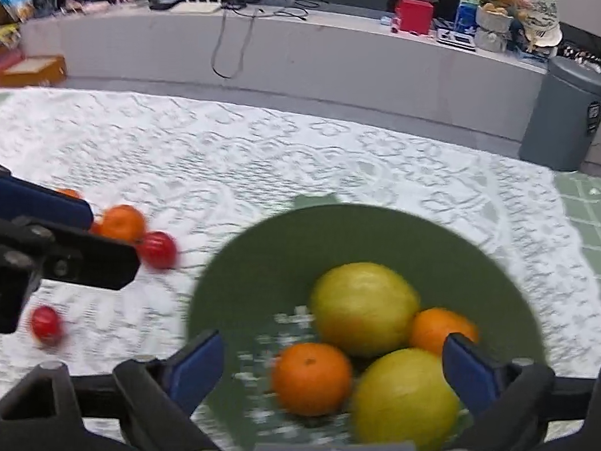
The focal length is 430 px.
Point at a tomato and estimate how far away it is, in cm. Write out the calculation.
Pixel: (158, 250)
Opposite edges: (158, 231), (158, 269)
Size in the image = 269 − 231 = 38 px
Physical size ≈ 3.0 cm
Distance from the camera = focal length × physical size / size in the image = 430 × 3.0 / 38 = 33.9 cm
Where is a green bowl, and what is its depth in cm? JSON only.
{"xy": [253, 291], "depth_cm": 27.2}
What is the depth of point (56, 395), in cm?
6.6
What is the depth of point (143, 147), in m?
0.474
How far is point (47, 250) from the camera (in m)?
0.101
